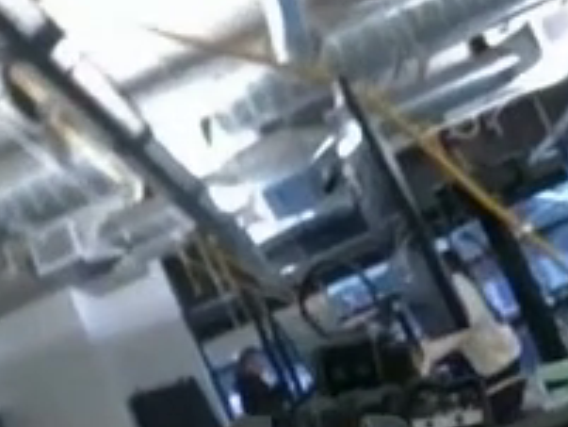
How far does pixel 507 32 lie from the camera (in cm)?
511.9

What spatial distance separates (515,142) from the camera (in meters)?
5.103

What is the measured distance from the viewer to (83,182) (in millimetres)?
4560

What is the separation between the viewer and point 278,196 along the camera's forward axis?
499.1 centimetres

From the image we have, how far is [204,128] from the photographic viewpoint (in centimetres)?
461.3

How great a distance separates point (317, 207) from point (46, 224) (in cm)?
145.0

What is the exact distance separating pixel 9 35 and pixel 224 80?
2.060 metres

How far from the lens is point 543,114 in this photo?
5107 millimetres

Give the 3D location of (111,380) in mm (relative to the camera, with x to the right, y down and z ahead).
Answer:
(-923, 892, 4796)

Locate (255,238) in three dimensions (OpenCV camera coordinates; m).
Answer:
(-0.158, 0.144, 4.913)

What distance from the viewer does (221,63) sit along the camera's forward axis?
168.31 inches

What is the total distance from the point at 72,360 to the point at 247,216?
1.214 metres

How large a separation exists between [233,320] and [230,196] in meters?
0.664

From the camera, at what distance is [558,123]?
16.615 feet

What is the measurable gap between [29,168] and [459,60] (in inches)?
93.78

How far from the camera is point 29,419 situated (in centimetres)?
468.7

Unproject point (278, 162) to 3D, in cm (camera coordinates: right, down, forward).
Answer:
(-3.8, -26.4, 497.7)
